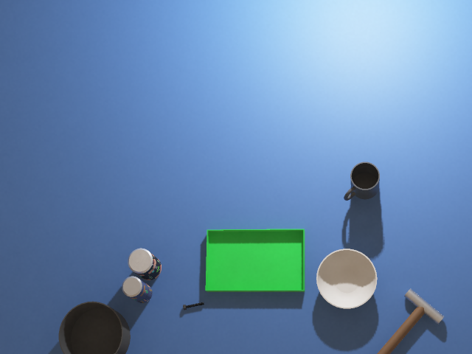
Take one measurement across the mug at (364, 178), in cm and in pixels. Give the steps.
True size ≈ 9.9 cm
Opposite edges: (359, 198), (369, 162)
Size in pixels = sqrt((369 - 359)^2 + (198 - 162)^2) = 37 px
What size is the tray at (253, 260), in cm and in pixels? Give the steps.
True size ≈ 26.1 cm
Opposite edges: (206, 260), (304, 260)
Size in pixels = 304 - 206 = 98 px
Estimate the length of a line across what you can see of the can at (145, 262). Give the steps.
True size ≈ 6.2 cm
Opposite edges: (137, 274), (151, 254)
Size in pixels = sqrt((151 - 137)^2 + (274 - 254)^2) = 24 px
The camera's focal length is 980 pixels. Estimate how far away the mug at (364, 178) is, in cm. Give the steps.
Distance from the camera = focal length * true size / size in pixels = 980 * 9.9 / 37 = 262.2 cm
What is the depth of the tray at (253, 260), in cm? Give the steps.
Distance from the camera = focal length * true size / size in pixels = 980 * 26.1 / 98 = 261.0 cm
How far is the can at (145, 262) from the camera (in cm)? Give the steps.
Distance from the camera = focal length * true size / size in pixels = 980 * 6.2 / 24 = 253.2 cm
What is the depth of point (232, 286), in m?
2.60
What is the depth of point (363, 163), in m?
2.54
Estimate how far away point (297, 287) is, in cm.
258.0
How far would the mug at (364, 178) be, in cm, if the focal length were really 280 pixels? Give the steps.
Distance from the camera = focal length * true size / size in pixels = 280 * 9.9 / 37 = 74.9 cm
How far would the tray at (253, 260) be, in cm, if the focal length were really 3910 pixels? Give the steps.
Distance from the camera = focal length * true size / size in pixels = 3910 * 26.1 / 98 = 1041.3 cm
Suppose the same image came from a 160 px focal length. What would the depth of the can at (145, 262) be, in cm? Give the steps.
Distance from the camera = focal length * true size / size in pixels = 160 * 6.2 / 24 = 41.3 cm
